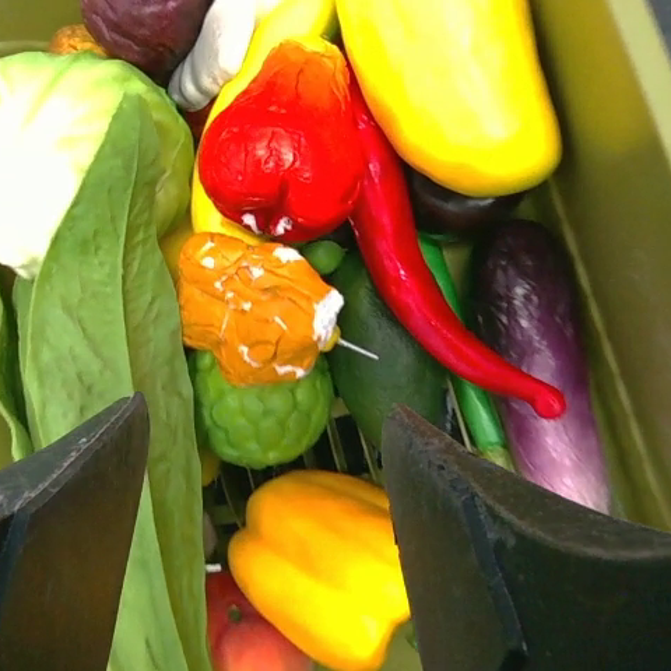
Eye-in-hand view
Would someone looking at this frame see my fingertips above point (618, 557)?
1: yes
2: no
1
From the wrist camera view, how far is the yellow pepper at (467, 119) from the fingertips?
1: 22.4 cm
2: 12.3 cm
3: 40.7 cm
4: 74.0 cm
2
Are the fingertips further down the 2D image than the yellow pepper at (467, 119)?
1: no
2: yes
2
